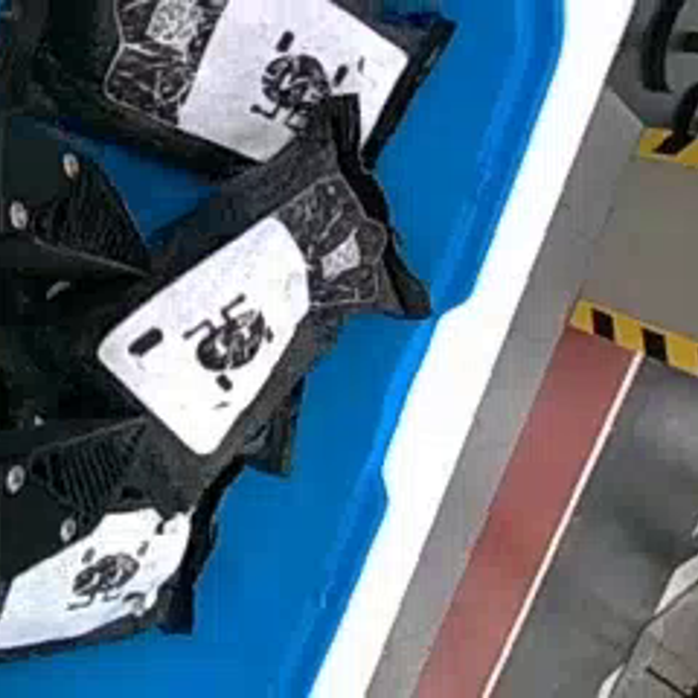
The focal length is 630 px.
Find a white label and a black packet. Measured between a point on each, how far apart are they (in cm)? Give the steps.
White label: at (193, 350), depth ≈ 19.6 cm
Black packet: at (187, 79), depth ≈ 18.3 cm
Offset across the image ≈ 7.9 cm
Depth offset = 19.6 - 18.3 = 1.3 cm
Straight-line distance = √(offset across the image² + depth offset²) = √(7.9² + 1.3²) = 8.0 cm
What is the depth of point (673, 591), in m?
6.489
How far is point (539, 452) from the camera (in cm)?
257.5
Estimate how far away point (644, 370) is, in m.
3.143
